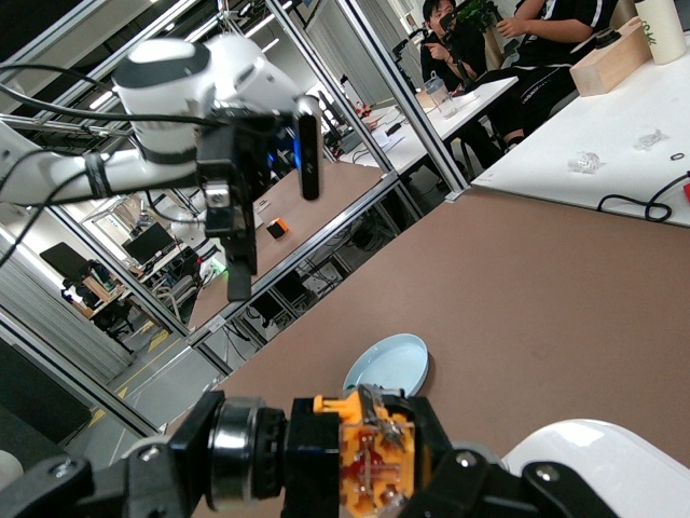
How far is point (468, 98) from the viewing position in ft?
6.774

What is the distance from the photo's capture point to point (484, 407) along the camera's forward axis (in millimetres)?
608

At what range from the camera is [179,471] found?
0.374 ft

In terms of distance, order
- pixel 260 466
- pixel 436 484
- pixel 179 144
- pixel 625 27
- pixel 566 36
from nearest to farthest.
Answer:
1. pixel 436 484
2. pixel 260 466
3. pixel 179 144
4. pixel 625 27
5. pixel 566 36

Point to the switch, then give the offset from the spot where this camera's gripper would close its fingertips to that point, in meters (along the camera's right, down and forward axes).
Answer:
[376, 453], offset (0.020, 0.000, -0.035)

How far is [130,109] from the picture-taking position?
1.307ft

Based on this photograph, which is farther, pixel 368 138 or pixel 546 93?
pixel 546 93

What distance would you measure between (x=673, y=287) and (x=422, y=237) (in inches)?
25.81

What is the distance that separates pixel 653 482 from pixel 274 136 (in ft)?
1.346

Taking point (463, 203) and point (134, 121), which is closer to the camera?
point (134, 121)

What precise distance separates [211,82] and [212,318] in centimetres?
181.1

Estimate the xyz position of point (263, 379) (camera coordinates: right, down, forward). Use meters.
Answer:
(-0.223, 0.314, 1.103)

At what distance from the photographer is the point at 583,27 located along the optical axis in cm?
194.6

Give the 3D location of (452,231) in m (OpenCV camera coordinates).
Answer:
(0.272, -0.076, 1.086)

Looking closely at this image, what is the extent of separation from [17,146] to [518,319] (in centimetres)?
73.5

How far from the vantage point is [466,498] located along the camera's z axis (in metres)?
0.094

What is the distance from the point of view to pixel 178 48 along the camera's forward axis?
15.62 inches

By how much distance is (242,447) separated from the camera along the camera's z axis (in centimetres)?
12.6
